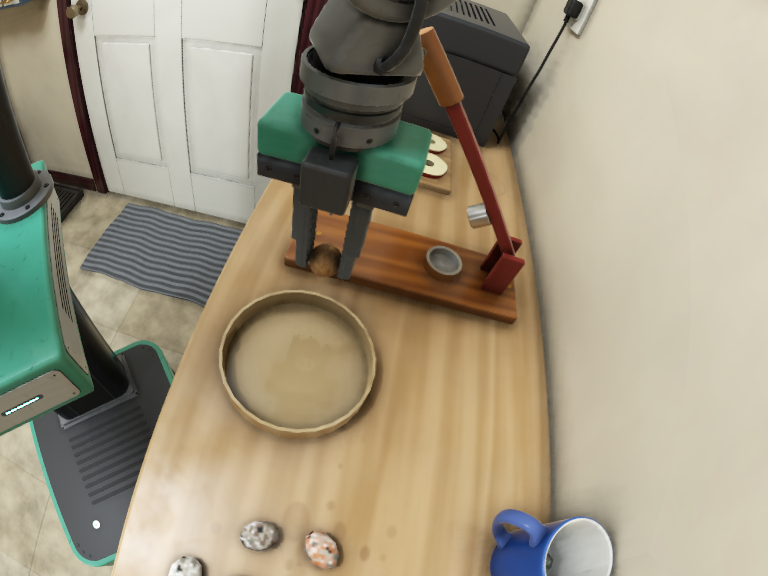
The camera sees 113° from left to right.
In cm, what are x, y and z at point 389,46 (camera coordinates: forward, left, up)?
(16.9, -0.3, 12.0)

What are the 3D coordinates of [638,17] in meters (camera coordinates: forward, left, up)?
(0.359, -0.344, 0.365)

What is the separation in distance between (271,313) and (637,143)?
1.511 feet

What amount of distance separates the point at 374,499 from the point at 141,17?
4.719ft

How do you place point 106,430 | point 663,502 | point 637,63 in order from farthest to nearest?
point 106,430 → point 637,63 → point 663,502

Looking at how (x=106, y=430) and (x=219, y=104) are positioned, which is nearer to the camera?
(x=106, y=430)

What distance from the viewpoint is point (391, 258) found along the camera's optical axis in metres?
0.484

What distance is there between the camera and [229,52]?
99.9 centimetres

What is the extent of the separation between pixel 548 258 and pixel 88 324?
0.867m

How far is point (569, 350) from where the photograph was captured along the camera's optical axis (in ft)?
1.402

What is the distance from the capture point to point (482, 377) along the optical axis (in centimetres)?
43.4

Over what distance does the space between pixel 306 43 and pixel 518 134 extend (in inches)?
25.95

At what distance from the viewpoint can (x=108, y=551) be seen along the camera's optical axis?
0.602m

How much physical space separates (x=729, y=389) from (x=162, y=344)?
1.436 meters

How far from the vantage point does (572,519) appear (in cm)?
25.8

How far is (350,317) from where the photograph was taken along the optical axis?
41.7 centimetres

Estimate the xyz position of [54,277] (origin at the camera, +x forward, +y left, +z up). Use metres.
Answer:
(0.291, 0.327, 0.010)

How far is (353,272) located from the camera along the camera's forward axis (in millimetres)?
457

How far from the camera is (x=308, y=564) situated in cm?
27.7

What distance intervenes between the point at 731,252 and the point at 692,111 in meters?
0.158

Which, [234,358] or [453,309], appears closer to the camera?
[234,358]

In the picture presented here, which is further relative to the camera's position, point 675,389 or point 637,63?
point 637,63

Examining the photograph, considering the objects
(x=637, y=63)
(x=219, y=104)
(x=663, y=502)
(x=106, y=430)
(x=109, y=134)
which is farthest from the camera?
(x=109, y=134)
